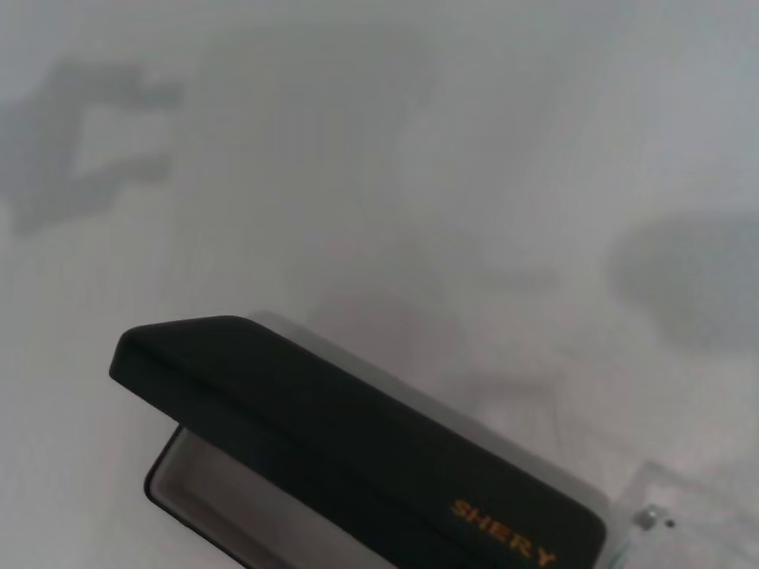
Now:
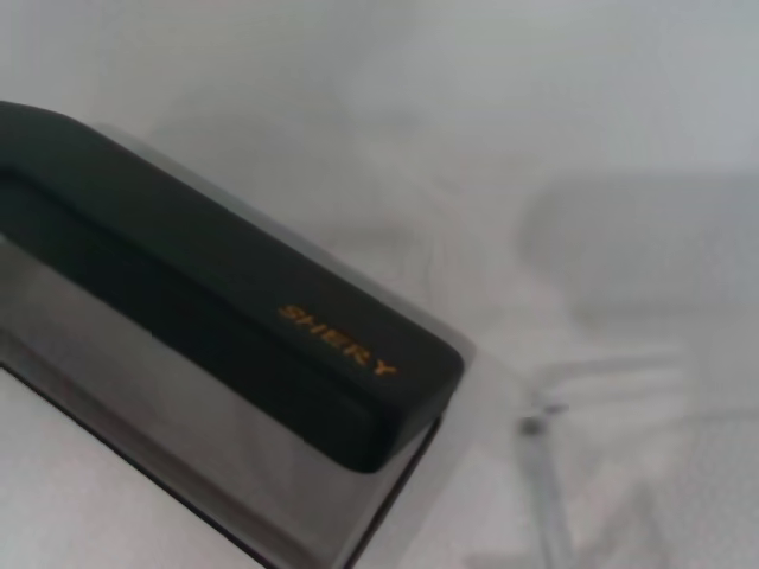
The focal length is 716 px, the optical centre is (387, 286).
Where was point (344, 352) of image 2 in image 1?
[510, 546]
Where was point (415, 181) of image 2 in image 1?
[537, 345]
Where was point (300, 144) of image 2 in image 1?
[431, 316]
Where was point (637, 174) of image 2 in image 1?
[743, 329]
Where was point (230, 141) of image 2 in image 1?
[371, 317]
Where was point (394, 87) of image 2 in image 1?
[509, 260]
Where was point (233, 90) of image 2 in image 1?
[369, 272]
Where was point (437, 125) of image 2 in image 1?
[551, 292]
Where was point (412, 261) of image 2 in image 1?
[541, 419]
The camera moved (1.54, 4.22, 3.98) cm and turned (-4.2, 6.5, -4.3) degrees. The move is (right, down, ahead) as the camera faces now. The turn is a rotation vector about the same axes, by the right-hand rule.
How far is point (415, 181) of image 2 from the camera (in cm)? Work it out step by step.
Same point in image 1: (537, 345)
Lens distortion: small
With the camera's turn undone = (537, 345) rotated by (4.2, -6.5, 4.3) degrees = (451, 300)
Disparity in y = 300 - 181 = 119 px
Pixels from centre = 300 - 286 = 14 px
Depth = (focal length * move down - pixels from centre * move ahead) / disparity = (716 * 4.22 - 14 * 3.98) / 119 = (3021.52 - 55.72) / 119 = 2965.8 / 119 = 24.9 cm
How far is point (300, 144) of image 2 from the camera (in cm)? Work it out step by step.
Same point in image 1: (431, 316)
Lens distortion: small
With the camera's turn undone = (431, 316) rotated by (4.2, -6.5, 4.3) degrees = (349, 264)
Disparity in y = 264 - 144 = 120 px
Pixels from centre = 264 - 286 = -22 px
Depth = (focal length * move down - pixels from centre * move ahead) / disparity = (716 * 4.22 - (-22) * 3.98) / 120 = (3021.52 - (-87.56)) / 120 = 3109.08 / 120 = 25.9 cm
